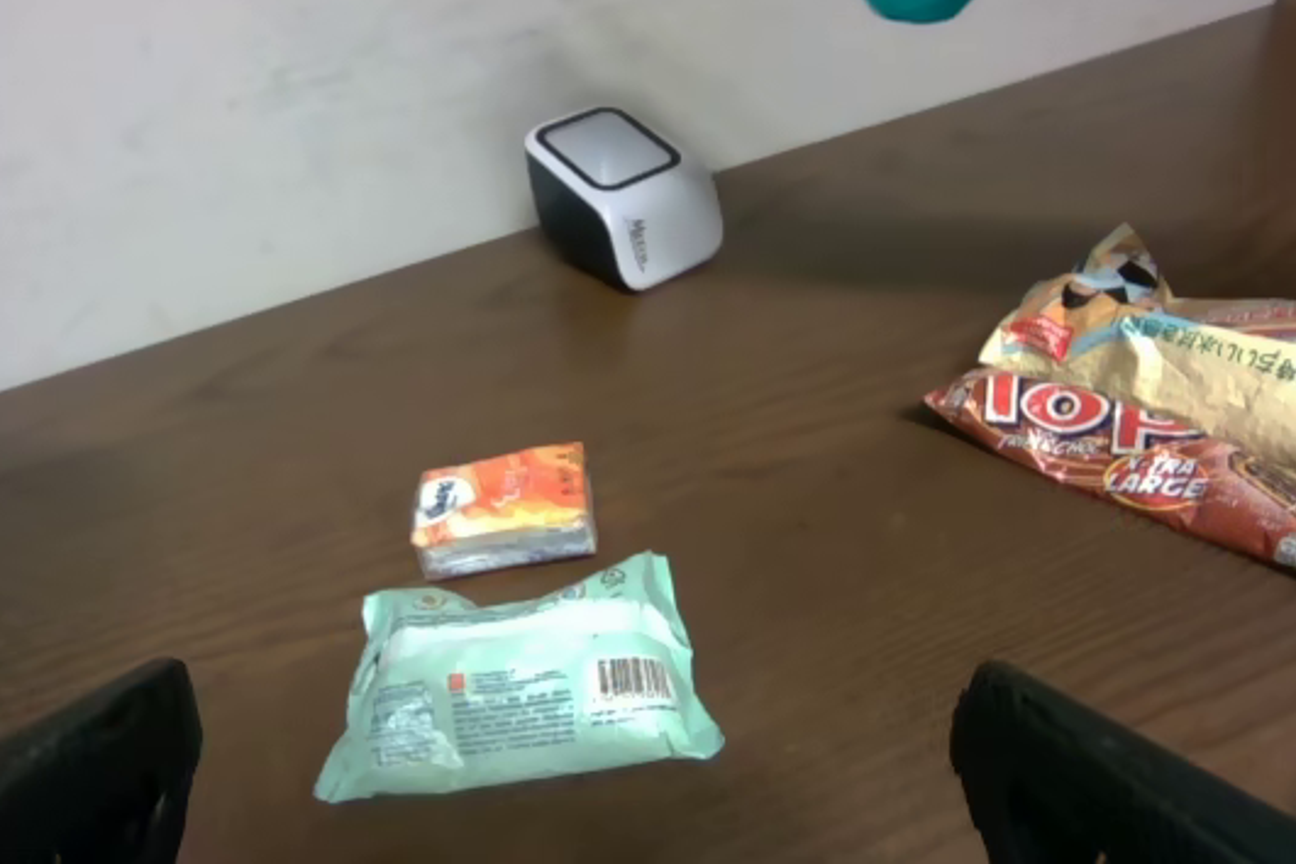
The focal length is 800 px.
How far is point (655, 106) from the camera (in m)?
0.615
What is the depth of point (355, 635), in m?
0.317
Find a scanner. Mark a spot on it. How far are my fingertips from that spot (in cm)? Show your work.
Where the fingertips would meet: at (562, 706), depth ~ 9.5 cm
Scanner: at (626, 196), depth ~ 49.0 cm
Ahead = object depth - fingertip depth = 49.0 - 9.5 = 39.5 cm
Right of the fingertips ~ 3.5 cm
Down from the fingertips ~ -17.5 cm
Distance = sqrt(ahead**2 + right**2 + down**2) = sqrt(39.5**2 + 3.5**2 + (-17.5)**2) = 43.3 cm
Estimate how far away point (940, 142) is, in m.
0.639
